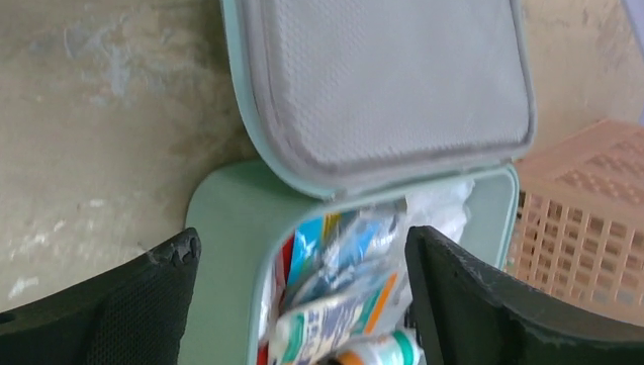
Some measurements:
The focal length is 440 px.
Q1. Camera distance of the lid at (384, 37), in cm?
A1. About 22.7cm.

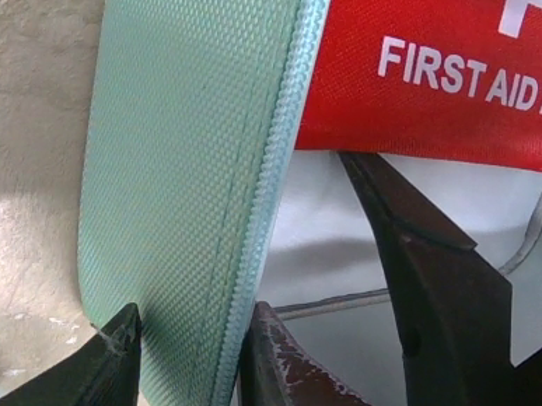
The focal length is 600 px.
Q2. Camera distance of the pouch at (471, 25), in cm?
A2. About 20.4cm.

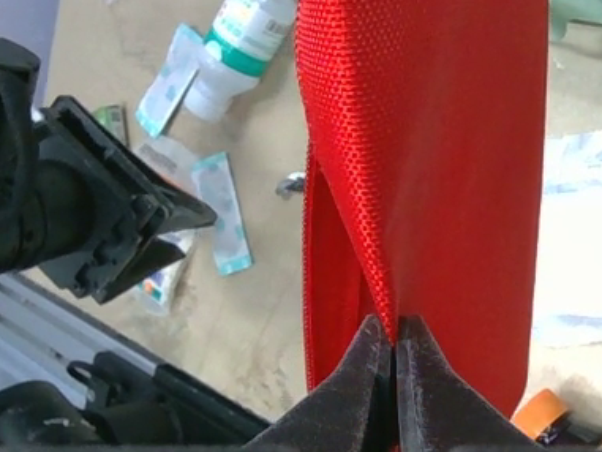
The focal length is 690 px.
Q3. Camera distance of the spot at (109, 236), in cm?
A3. About 40.9cm.

